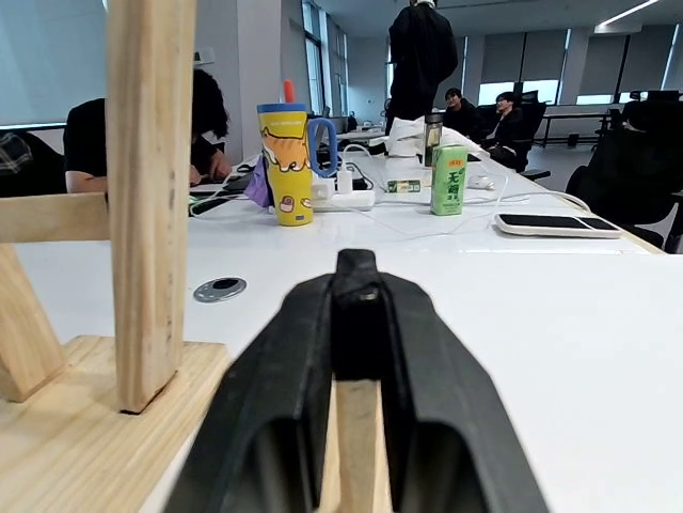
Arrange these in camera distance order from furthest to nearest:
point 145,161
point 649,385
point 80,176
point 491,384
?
point 80,176 > point 649,385 > point 145,161 > point 491,384

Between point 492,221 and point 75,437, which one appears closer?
point 75,437

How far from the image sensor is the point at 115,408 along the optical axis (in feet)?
0.611

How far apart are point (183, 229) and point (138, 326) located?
57 mm

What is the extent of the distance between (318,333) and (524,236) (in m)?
0.473

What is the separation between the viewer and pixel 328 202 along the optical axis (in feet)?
2.219

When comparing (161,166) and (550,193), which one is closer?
(161,166)

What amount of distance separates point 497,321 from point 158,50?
288 mm

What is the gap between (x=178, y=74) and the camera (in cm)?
14.5

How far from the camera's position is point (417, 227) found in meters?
0.530

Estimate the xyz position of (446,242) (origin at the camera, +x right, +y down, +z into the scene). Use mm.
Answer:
(144, -43, 462)

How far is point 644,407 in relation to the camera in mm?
190

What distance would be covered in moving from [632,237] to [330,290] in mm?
518

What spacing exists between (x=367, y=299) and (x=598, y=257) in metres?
0.423

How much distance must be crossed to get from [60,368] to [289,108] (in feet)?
1.557

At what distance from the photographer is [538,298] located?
30.8cm

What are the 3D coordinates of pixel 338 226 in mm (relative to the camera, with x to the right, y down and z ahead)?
(-12, -80, 562)

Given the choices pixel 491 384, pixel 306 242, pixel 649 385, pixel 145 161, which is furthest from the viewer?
pixel 306 242

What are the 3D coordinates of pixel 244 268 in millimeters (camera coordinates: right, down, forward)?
(-128, -4, 411)

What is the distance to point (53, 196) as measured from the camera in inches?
6.65

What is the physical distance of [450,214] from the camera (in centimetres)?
57.7

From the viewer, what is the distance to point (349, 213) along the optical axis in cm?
63.2

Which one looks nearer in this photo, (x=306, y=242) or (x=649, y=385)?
(x=649, y=385)
